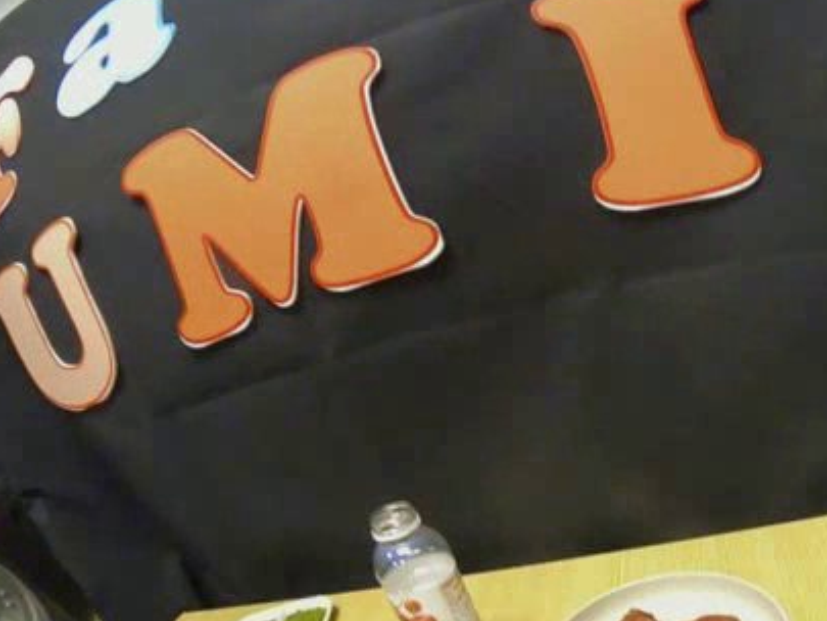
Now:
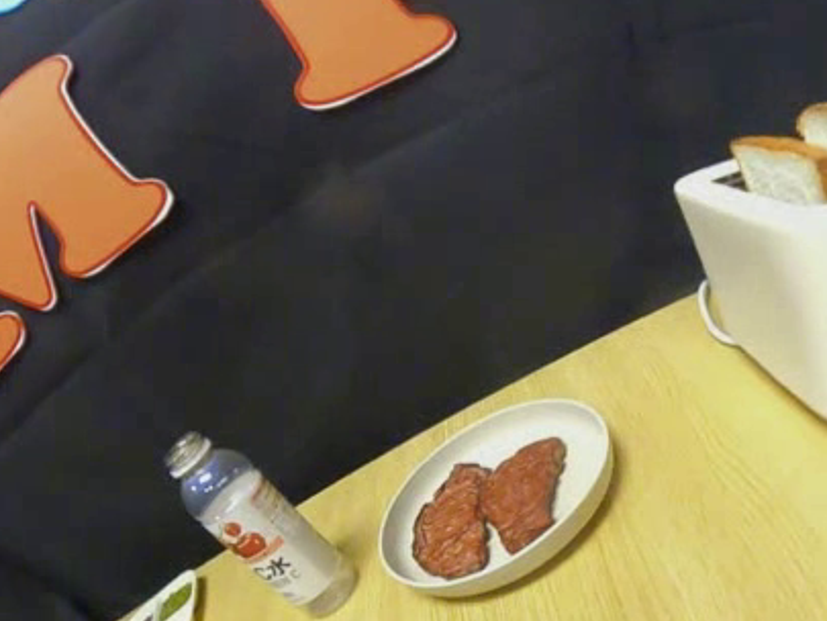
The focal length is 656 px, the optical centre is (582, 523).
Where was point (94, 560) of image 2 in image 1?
[228, 542]
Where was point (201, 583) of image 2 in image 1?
[334, 612]
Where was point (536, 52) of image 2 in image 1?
out of view
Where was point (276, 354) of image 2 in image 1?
[491, 433]
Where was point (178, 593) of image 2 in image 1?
[308, 613]
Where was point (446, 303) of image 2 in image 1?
[669, 438]
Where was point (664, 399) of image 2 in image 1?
out of view
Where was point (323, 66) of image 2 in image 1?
[627, 163]
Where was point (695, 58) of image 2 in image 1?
out of view
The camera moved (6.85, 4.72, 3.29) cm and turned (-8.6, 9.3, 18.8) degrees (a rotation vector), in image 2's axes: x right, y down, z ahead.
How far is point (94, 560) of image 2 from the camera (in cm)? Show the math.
In image 1: (228, 542)
Lens distortion: too large to triangulate
Estimated depth ≈ 75.6 cm
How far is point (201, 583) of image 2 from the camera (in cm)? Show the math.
In image 1: (334, 612)
Lens distortion: too large to triangulate
Estimated depth ≈ 69.8 cm
